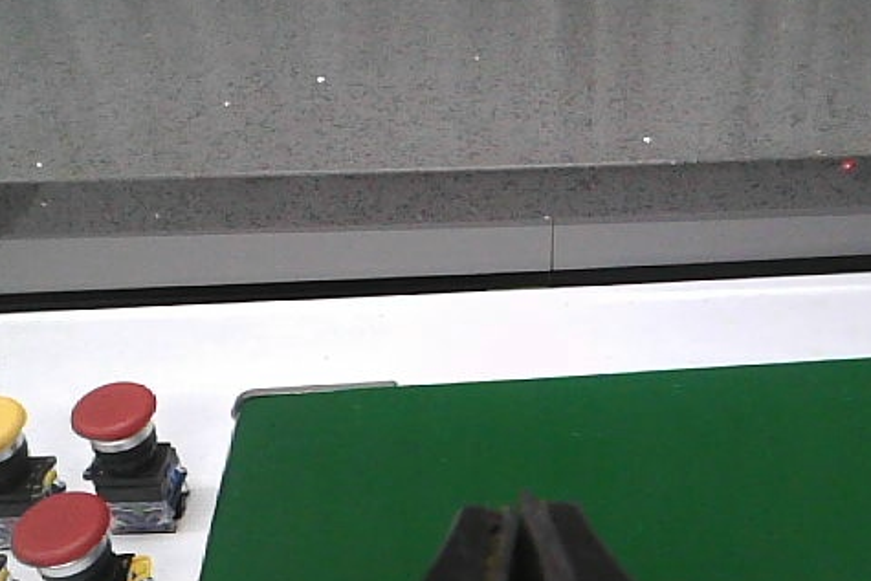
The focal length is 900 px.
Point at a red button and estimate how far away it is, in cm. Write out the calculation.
Pixel: (63, 526)
Edges: (15, 530), (107, 530)
Apparent span = 107 - 15 = 92 px
Actual span: about 3.6 cm
Depth = focal length * actual span / apparent span = 900 * 3.6 / 92 = 35.2 cm
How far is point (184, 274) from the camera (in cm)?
61.5
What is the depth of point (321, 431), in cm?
42.1
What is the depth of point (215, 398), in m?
0.544
